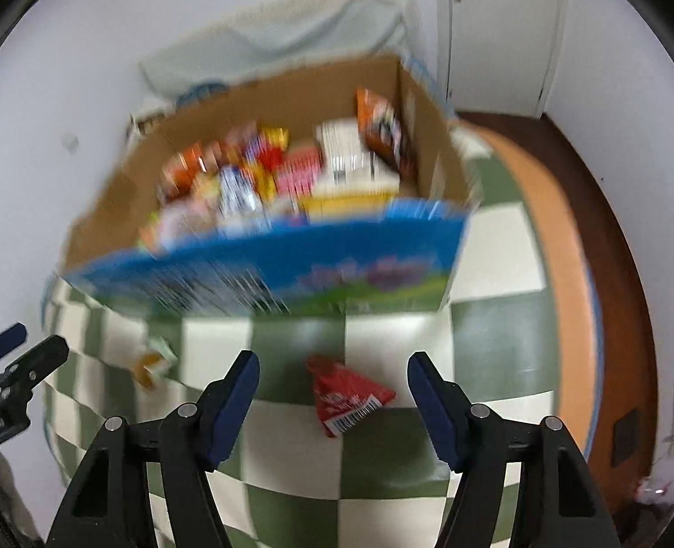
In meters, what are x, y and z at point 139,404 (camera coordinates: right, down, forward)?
(-0.219, 0.143, 0.219)

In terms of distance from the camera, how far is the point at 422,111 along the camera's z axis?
0.595 feet

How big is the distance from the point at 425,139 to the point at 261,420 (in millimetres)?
254

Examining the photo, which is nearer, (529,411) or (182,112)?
(529,411)

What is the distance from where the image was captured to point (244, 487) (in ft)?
0.56

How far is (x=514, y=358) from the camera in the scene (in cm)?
16.0

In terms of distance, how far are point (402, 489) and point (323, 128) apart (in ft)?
1.15

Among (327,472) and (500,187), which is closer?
(327,472)

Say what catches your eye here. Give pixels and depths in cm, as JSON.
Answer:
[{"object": "barcode", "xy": [354, 415], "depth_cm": 16.9}, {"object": "round orange-edged table", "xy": [551, 231], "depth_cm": 17.8}]

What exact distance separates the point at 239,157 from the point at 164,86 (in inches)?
61.95

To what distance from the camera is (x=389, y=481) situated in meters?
0.15

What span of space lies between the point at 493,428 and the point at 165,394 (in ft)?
0.92

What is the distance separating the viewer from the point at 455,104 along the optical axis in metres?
1.45

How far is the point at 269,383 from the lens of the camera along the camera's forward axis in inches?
7.81

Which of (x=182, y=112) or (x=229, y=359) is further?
(x=182, y=112)

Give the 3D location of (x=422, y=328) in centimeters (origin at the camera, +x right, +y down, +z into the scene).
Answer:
(6.2, 3.9, 19.0)

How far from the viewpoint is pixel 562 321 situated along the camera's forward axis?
0.504 ft

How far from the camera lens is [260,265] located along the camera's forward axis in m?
0.14
